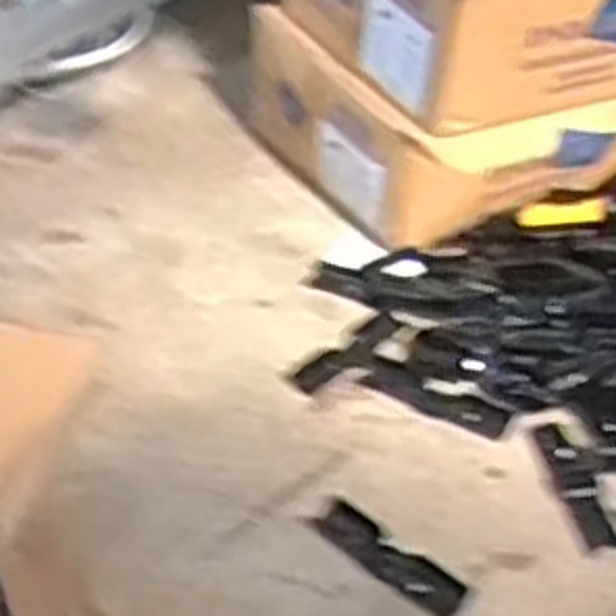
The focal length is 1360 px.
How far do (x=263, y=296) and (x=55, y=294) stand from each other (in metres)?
0.182

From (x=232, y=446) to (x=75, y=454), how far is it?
0.384 ft

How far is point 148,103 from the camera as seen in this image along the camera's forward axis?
1433 mm

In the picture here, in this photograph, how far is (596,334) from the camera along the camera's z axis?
106.9 centimetres

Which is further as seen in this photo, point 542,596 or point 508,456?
point 508,456

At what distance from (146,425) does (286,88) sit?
15.72 inches

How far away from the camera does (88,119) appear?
4.617 feet

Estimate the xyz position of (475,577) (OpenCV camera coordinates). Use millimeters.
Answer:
(114, 183, 921)

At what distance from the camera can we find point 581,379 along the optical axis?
103.4cm

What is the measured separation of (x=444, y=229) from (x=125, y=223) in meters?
0.293

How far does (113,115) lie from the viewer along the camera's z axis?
1419mm

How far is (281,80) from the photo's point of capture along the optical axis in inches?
50.57

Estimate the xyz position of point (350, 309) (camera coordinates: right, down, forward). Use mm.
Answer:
(36, 1, 1148)

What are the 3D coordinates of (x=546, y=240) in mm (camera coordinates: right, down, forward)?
(208, -59, 1185)

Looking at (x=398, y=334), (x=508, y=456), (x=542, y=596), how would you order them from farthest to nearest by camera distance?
1. (x=398, y=334)
2. (x=508, y=456)
3. (x=542, y=596)

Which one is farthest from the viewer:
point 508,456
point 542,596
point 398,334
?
point 398,334

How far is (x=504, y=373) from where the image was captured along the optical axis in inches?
42.12

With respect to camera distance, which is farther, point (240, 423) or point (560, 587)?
point (240, 423)

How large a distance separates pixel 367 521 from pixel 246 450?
11.9 centimetres

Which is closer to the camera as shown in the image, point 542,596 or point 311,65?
point 542,596

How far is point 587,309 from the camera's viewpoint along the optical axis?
1.099 m

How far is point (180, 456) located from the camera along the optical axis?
3.327 feet

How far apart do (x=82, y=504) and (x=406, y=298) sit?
1.125ft
